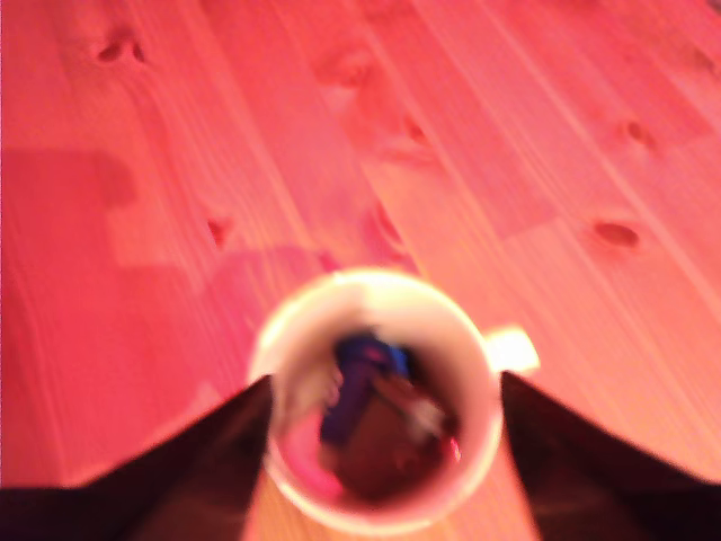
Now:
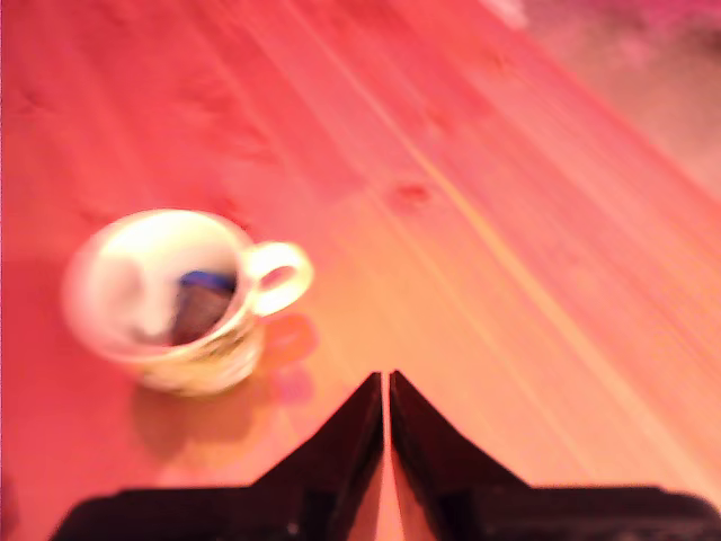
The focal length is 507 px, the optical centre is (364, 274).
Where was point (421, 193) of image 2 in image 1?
[628, 235]
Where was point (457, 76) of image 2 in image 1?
[661, 78]
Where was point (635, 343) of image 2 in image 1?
out of view
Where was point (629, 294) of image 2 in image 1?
out of view
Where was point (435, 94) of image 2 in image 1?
[635, 99]
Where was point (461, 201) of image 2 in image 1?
[679, 251]
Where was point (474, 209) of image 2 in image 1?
[696, 264]
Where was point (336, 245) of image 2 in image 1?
[522, 296]
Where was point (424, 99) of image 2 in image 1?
[622, 105]
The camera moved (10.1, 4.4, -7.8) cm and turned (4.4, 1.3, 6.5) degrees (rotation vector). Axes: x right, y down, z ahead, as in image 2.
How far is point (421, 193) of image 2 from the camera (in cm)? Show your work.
In image 1: (628, 235)
Lens distortion: small
Corrected for the turn = (628, 235) rotated by (-4.4, -1.3, -6.5) degrees = (608, 246)
Disparity in x = 608 - 421 = 187 px
Pixels from centre = 608 - 364 = 244 px
Depth = (focal length * move right - pixels from centre * move ahead) / disparity = (507 * 10.1 - 244 * (-7.8)) / 187 = (5120.7 - (-1903.2)) / 187 = 7023.9 / 187 = 37.6 cm
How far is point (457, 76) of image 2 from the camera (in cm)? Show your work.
In image 1: (661, 78)
Lens distortion: small
Corrected for the turn = (661, 78) rotated by (-4.4, -1.3, -6.5) degrees = (617, 93)
Disparity in x = 617 - 457 = 160 px
Pixels from centre = 617 - 364 = 253 px
Depth = (focal length * move right - pixels from centre * move ahead) / disparity = (507 * 10.1 - 253 * (-7.8)) / 160 = (5120.7 - (-1973.4)) / 160 = 7094.1 / 160 = 44.3 cm
